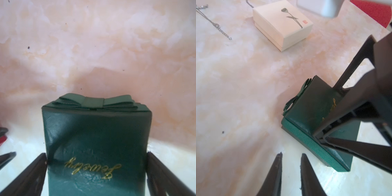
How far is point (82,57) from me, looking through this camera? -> Roughly 12.3 centimetres
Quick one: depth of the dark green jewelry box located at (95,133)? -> Roughly 8.1 centimetres
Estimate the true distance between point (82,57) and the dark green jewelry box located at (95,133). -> Roughly 7.8 centimetres
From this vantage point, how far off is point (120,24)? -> Roughly 11.0 centimetres
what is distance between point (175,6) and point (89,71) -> Roughly 9.3 centimetres
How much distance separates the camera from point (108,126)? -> Roughly 7.9 centimetres
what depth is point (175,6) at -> Roughly 10.0 centimetres
